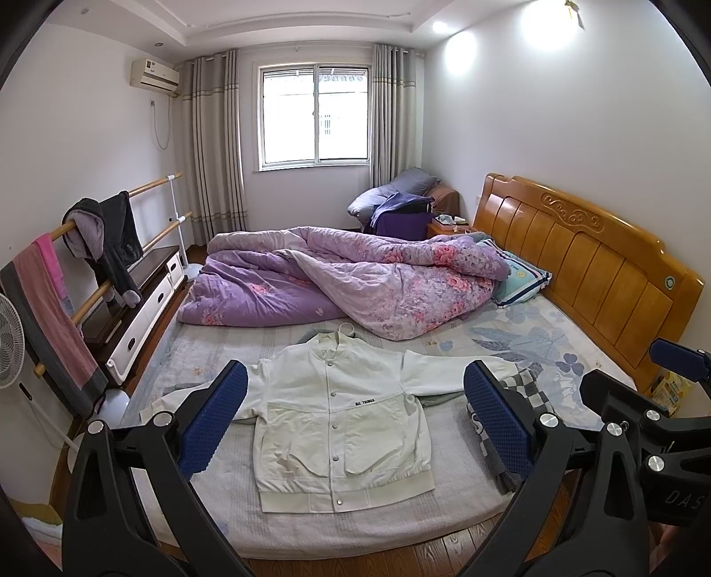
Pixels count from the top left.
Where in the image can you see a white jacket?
column 340, row 413

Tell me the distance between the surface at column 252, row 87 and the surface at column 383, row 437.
Approximately 352 cm

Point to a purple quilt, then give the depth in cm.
column 356, row 280, 119 cm

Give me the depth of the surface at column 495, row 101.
Approximately 159 cm

